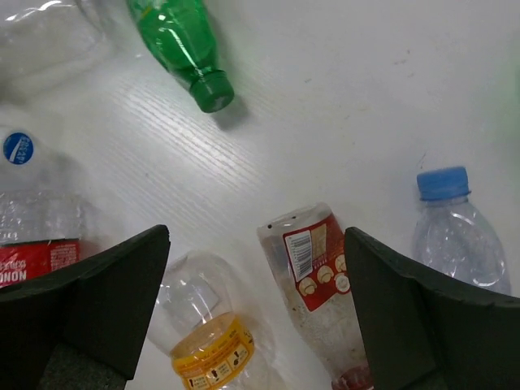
**If every pixel's y is replaced by the image height minus y, which side of the barcode does the bottle seen at 457,243 land on, left or right?**
right

**If the bottle seen at 457,243 switched sides relative to the gripper, would it end up on the camera's right?**
no

